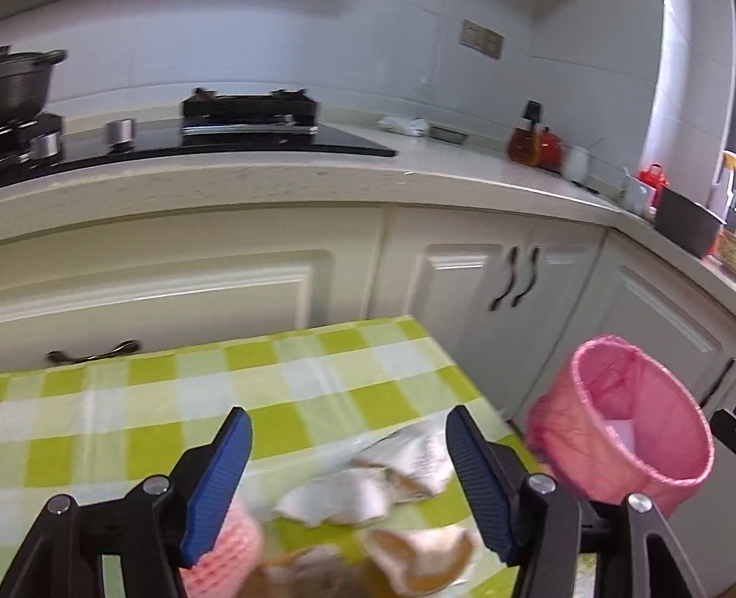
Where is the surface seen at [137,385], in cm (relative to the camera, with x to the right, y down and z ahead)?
(-23.6, 8.6, 30.9)

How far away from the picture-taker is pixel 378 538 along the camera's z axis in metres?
0.177

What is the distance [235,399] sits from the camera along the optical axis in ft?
1.070

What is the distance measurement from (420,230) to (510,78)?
973mm

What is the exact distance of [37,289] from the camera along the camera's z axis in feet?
0.887

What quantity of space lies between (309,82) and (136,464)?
0.894m

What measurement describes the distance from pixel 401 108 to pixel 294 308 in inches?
30.39

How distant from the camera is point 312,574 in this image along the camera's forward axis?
6.93 inches

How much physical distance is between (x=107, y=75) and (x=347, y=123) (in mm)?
637

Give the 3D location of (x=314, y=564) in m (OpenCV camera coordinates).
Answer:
(-0.032, 0.166, 0.182)

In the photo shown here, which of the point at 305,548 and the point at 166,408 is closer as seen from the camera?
the point at 305,548

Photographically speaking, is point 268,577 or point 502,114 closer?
point 268,577

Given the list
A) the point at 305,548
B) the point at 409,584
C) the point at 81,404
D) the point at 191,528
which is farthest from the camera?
the point at 81,404

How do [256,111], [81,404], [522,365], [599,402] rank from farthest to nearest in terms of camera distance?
[522,365] → [256,111] → [599,402] → [81,404]

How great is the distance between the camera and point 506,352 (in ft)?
2.530

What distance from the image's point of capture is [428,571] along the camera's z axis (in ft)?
0.513

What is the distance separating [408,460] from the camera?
251mm

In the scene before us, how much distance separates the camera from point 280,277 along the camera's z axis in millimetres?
419

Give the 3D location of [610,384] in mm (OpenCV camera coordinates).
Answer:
(353, 116, 430)

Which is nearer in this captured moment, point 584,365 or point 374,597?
point 374,597

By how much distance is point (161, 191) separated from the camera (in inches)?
10.83

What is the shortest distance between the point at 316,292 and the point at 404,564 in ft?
1.125

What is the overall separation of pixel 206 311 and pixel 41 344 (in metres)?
0.223
